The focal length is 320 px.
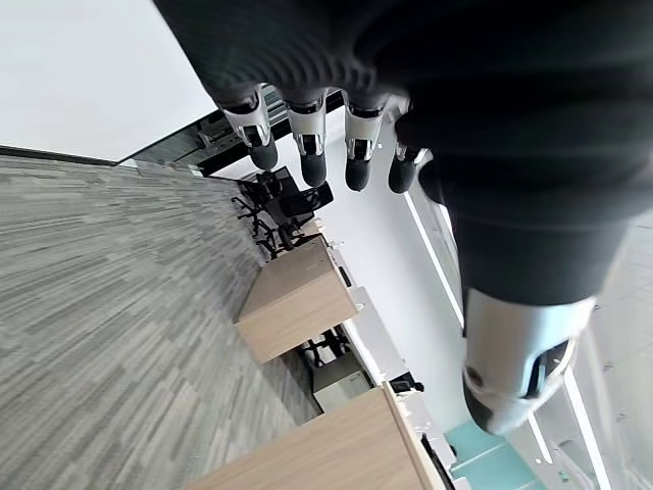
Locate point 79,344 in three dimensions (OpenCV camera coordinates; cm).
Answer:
(-79.7, 24.9, 99.5)

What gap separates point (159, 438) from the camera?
111.1cm

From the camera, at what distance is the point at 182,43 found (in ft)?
0.257

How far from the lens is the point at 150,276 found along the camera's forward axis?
5.016 feet

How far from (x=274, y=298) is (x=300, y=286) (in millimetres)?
194

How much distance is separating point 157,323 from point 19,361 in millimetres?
603

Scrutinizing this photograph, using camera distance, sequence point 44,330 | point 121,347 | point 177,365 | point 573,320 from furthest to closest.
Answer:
point 177,365 > point 121,347 > point 44,330 > point 573,320

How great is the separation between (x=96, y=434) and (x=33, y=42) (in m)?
1.018

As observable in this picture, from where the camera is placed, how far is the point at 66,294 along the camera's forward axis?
1.047 m

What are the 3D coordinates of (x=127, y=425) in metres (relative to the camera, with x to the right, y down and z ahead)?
(-0.659, 0.513, 1.016)

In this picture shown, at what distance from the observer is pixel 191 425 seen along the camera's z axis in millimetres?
1293

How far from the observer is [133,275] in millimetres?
1418

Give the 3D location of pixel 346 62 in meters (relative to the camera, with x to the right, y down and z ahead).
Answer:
(0.003, -0.042, 0.066)

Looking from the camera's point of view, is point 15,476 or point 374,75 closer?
point 374,75

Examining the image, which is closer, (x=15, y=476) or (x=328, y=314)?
(x=15, y=476)

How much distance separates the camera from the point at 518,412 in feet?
0.252

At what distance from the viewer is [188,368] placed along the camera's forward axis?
1453 millimetres

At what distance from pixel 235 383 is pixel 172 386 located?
511 millimetres

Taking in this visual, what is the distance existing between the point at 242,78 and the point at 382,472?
2.551ft

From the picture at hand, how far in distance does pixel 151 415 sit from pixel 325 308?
1198 mm

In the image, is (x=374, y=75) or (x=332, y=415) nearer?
(x=374, y=75)

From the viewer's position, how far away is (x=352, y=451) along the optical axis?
753 mm

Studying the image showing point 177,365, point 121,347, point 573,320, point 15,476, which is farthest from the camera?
point 177,365
